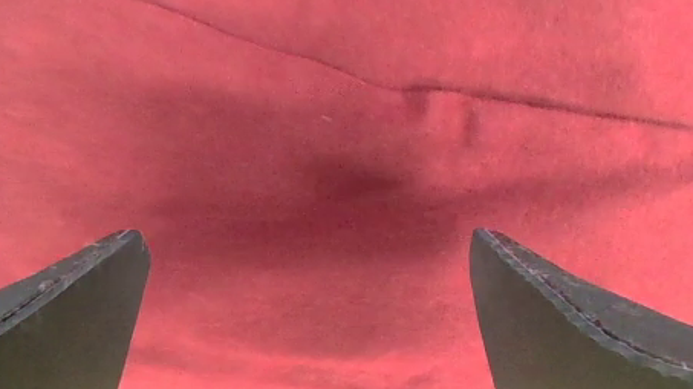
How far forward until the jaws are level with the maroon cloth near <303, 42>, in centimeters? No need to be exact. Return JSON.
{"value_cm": 5}

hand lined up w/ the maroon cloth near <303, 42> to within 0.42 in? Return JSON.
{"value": false}

